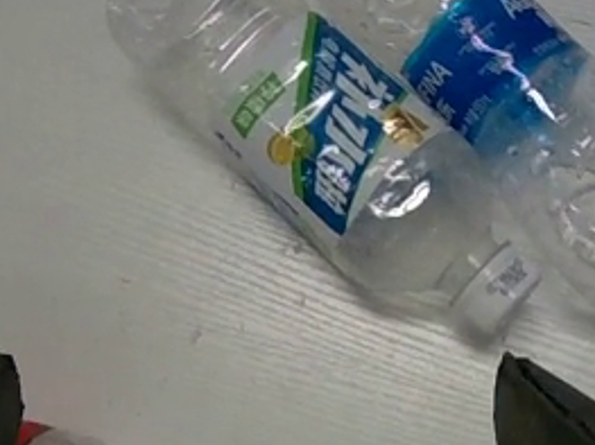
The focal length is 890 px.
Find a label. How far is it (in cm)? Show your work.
Pixel: (320, 123)
Opposite edges: (261, 188), (374, 65)
Apparent size = sqrt((374 - 261)^2 + (188 - 65)^2) = 167 px
Physical size ≈ 6.0 cm
Distance from the camera = focal length * physical size / apparent size = 890 * 6.0 / 167 = 32.0 cm
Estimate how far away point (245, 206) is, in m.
0.38
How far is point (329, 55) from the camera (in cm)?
32.1
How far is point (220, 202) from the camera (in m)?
0.38
